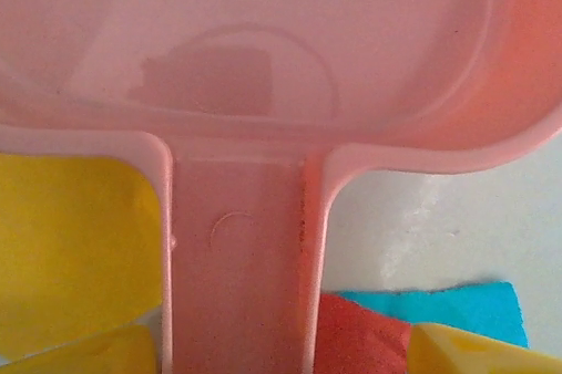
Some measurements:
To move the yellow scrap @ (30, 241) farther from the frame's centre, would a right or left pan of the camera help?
right
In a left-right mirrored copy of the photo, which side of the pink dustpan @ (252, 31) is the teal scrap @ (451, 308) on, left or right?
left
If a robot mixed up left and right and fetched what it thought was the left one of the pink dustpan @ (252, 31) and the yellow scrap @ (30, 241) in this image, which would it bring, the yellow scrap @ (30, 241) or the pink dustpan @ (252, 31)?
the pink dustpan
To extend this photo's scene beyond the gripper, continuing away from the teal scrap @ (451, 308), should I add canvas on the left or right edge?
left
